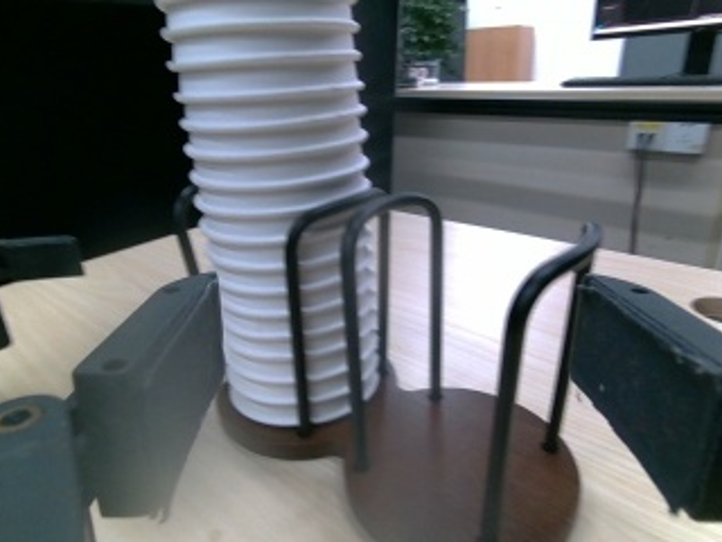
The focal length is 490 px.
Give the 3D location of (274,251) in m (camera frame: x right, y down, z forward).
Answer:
(-0.039, -0.009, 0.220)

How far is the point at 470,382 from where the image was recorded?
1.010 feet

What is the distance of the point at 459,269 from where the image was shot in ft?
1.547

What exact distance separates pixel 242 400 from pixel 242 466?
3.3cm

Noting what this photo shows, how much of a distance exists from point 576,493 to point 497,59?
12.709ft

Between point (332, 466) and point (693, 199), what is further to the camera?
point (693, 199)

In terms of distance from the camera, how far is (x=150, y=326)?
0.078m

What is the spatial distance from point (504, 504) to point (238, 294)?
151mm

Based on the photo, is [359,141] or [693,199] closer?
[359,141]

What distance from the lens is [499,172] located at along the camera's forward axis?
157.5 cm

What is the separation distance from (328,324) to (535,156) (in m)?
1.420

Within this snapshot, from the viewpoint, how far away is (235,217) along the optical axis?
21.6cm

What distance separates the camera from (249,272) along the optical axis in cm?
22.6

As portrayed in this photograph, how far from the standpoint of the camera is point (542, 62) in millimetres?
3653

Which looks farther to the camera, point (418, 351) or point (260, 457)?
point (418, 351)

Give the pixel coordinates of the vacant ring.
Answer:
(452, 464)

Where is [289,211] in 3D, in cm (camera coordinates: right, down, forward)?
(-3.1, -2.6, 21.2)

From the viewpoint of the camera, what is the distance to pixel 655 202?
134.6 centimetres
